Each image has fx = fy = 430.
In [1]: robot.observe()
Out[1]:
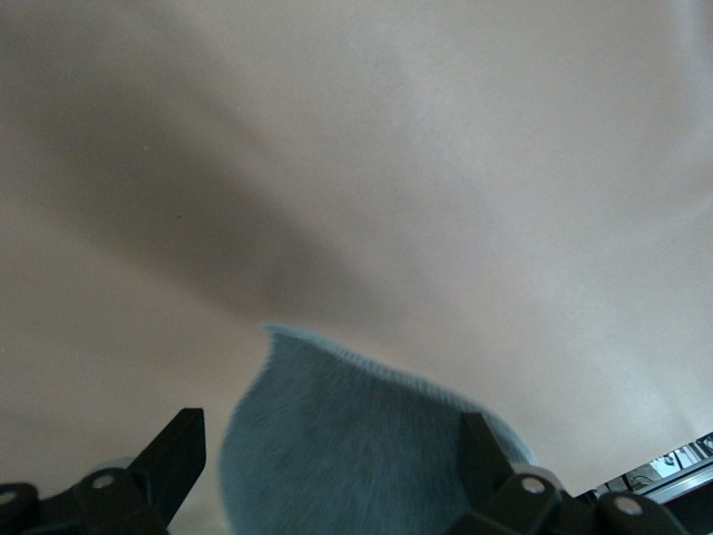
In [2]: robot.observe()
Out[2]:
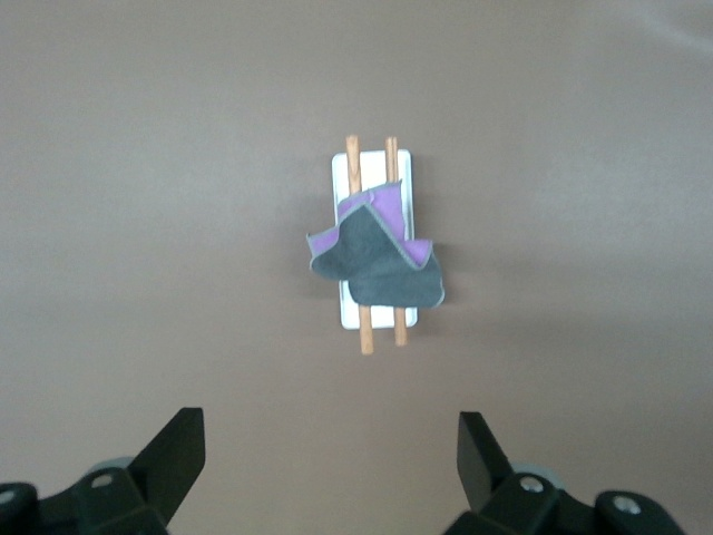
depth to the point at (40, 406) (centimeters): 65.5
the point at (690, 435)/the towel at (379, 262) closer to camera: towel at (379, 262)
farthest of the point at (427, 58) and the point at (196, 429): point at (427, 58)
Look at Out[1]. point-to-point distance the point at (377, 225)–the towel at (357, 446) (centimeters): 24.7
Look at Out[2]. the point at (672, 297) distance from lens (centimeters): 59.4
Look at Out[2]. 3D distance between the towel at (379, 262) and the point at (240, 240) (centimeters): 24.7
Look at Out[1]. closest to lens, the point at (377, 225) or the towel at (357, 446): towel at (357, 446)
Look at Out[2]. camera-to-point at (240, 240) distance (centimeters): 61.3
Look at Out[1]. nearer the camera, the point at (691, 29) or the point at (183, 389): point at (691, 29)
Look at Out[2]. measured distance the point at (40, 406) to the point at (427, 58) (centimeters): 76.3
